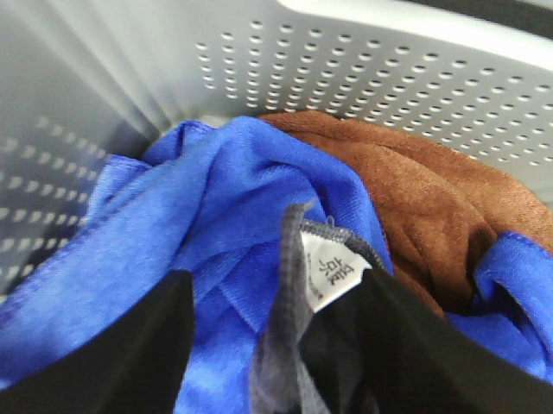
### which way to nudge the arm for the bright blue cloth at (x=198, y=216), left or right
Left

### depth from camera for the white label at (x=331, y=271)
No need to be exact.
150 millimeters

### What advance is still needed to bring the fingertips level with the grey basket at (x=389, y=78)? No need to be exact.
74 millimeters

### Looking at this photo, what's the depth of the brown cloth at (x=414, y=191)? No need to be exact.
219 millimeters

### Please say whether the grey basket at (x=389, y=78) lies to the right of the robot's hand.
Yes

